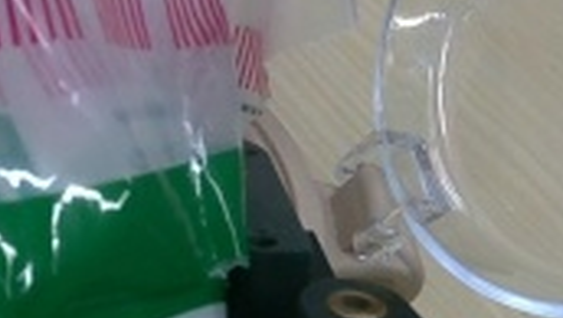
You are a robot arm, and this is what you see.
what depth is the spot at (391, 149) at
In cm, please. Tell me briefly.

Depth: 13.3 centimetres.

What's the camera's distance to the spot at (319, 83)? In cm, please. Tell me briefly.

It's 30.1 centimetres away.

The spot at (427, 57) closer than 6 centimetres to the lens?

no

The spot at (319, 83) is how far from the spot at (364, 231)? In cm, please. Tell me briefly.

My estimate is 17.1 centimetres.

